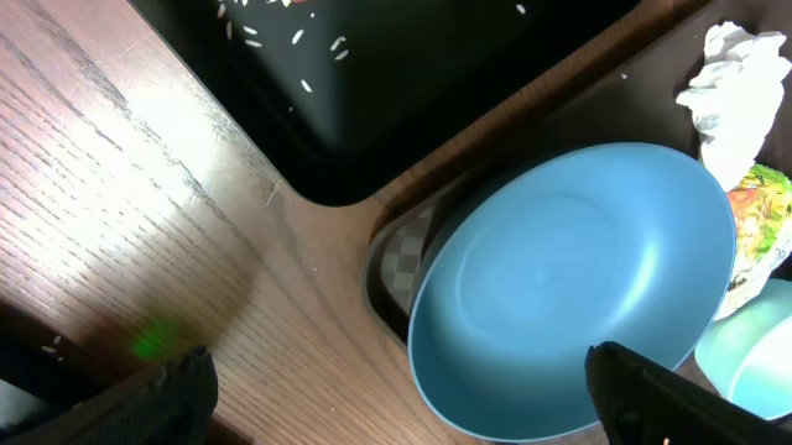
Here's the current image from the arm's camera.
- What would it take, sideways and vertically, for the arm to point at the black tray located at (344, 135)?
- Left: 2.8 centimeters and up: 2.2 centimeters
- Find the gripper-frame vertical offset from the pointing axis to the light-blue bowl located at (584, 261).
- Down: 7.0 centimeters
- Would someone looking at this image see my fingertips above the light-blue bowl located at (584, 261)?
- No
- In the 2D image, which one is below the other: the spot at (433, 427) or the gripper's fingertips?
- The spot at (433, 427)
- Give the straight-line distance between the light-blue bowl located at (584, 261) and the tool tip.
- 21.6 centimeters
